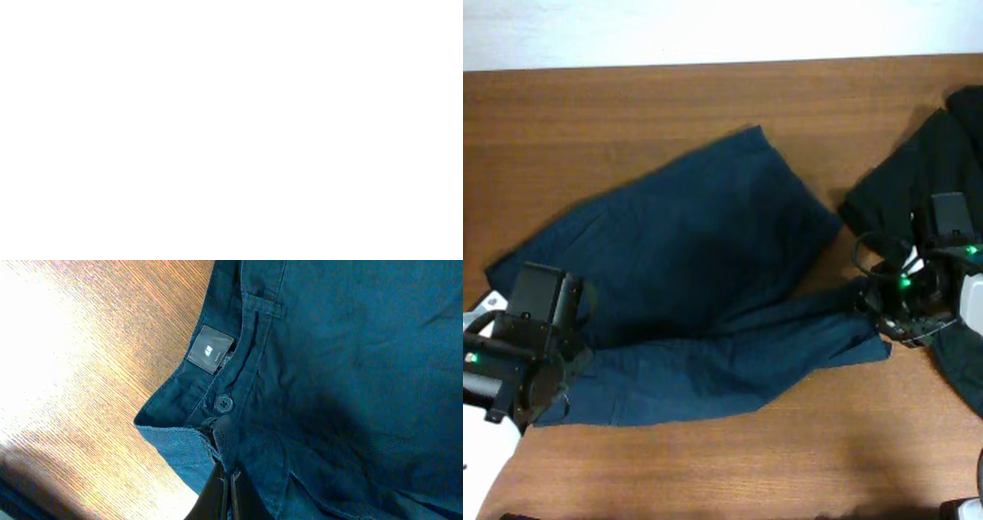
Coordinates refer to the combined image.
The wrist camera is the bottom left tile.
From the viewpoint of this photo, the grey label @ <211, 350> is twenty-two centimetres away.
The z-distance from the camera to the button @ <225, 403> is twenty-three centimetres.
The camera is separated from the spot at pixel <263, 309> by twenty-three centimetres.
The distance from the camera to the spot at pixel <236, 406> is twenty-three centimetres.
The camera depth at the spot at pixel <229, 350> is twenty-two centimetres.
The spot at pixel <216, 283> has a depth from the camera of twenty-two centimetres.
